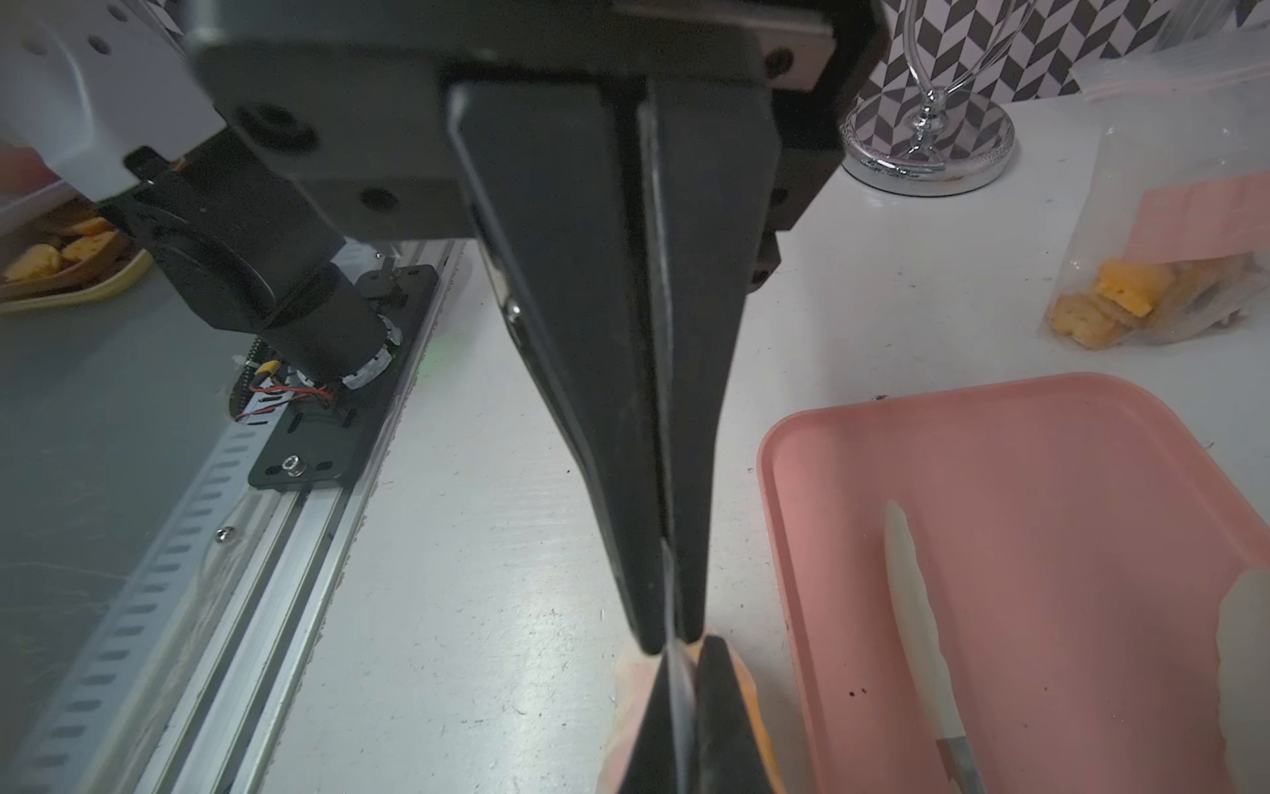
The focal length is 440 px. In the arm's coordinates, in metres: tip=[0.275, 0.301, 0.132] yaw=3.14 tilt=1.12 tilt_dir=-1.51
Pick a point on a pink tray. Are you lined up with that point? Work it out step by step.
Pink tray: pixel (1065, 515)
Going straight down, the gripper lands at: (681, 668)
Error right in the picture: about 0.172 m
Error up in the picture: about 0.075 m
Picture right, in the arm's axes = (cos(yaw), sin(yaw)) = (cos(3.14), sin(3.14)) = (-1.000, 0.002)
Picture up, in the arm's axes = (-sin(yaw), cos(yaw)) = (-0.002, -1.000)
Move = error right * picture right + error up * picture up = 0.172 * (-1.000, 0.002) + 0.075 * (-0.002, -1.000) = (-0.172, -0.075) m
Target = tip + move = (0.275, 0.301) + (-0.172, -0.075) = (0.103, 0.226) m
Length of the move = sqrt((-0.172)^2 + (-0.075)^2) = 0.188 m
Lined up (within 0.02 m)? 0.188 >= 0.02, so no
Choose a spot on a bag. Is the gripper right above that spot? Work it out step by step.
Bag: pixel (1178, 225)
Going straight down, the gripper lands at: (681, 668)
Error right in the picture: about 0.318 m
Error up in the picture: about 0.248 m
Picture right, in the arm's axes = (cos(yaw), sin(yaw)) = (cos(3.14), sin(3.14)) = (-1.000, 0.002)
Picture up, in the arm's axes = (-sin(yaw), cos(yaw)) = (-0.002, -1.000)
Move = error right * picture right + error up * picture up = 0.318 * (-1.000, 0.002) + 0.248 * (-0.002, -1.000) = (-0.318, -0.247) m
Target = tip + move = (0.275, 0.301) + (-0.318, -0.247) = (-0.043, 0.054) m
Length of the move = sqrt((-0.318)^2 + (-0.247)^2) = 0.403 m
Lined up (within 0.02 m)? 0.403 >= 0.02, so no
